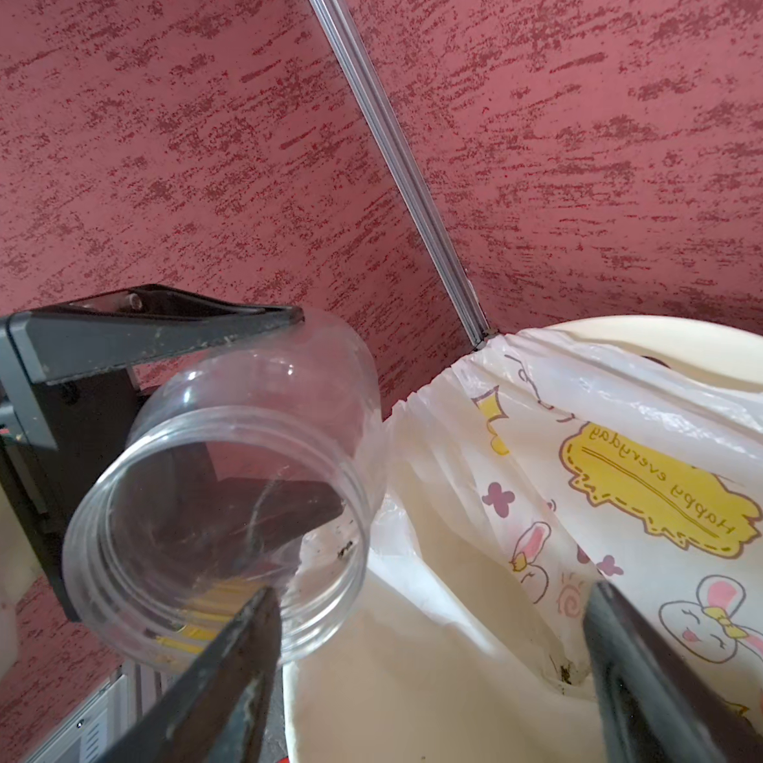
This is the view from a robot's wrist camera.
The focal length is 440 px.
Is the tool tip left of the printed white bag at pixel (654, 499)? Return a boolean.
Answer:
True
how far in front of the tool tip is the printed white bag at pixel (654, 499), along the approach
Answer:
5.4 in
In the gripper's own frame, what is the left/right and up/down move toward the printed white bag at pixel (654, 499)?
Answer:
Right by 5.2 in, down by 3.7 in
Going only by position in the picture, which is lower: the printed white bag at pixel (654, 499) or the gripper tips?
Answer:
The gripper tips
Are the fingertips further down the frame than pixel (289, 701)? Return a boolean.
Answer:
False
